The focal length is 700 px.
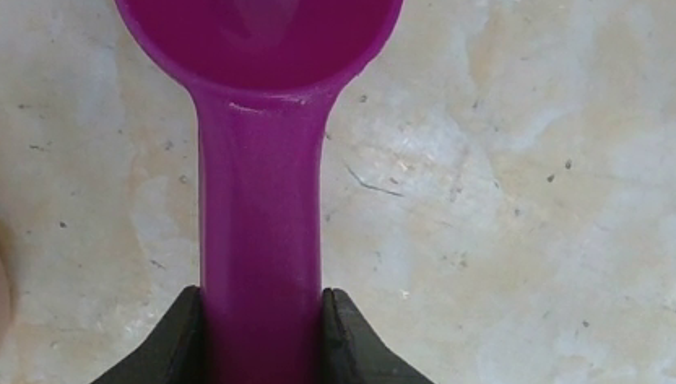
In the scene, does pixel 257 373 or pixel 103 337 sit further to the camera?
pixel 103 337

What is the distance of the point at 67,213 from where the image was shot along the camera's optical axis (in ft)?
0.63

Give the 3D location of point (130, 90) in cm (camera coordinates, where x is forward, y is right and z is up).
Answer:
(18.3, -5.5, 2.7)

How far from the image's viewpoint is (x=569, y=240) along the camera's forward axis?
206 mm

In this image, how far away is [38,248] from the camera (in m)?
0.20

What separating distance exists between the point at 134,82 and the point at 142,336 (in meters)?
0.08

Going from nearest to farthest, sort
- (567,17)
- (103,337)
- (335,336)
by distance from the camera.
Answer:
(335,336)
(567,17)
(103,337)

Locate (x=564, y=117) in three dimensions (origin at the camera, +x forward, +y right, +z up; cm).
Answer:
(19.4, 5.9, 1.9)

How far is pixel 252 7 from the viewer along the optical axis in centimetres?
13.0

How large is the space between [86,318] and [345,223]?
83mm

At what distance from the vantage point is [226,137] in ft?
0.41

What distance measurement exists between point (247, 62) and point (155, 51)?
0.02 m

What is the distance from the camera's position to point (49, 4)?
17.4 centimetres

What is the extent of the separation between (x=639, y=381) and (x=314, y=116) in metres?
0.15

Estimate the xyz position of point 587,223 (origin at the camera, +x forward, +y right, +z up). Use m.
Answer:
(0.204, 0.069, -0.009)

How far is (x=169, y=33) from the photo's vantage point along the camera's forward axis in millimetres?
126

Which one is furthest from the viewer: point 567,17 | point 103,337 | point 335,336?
point 103,337

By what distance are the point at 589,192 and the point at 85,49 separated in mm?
141

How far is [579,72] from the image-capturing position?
0.19 metres

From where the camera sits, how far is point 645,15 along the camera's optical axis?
0.19 metres

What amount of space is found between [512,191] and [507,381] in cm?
6.2

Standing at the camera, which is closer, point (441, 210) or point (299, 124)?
point (299, 124)

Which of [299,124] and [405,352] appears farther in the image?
[405,352]
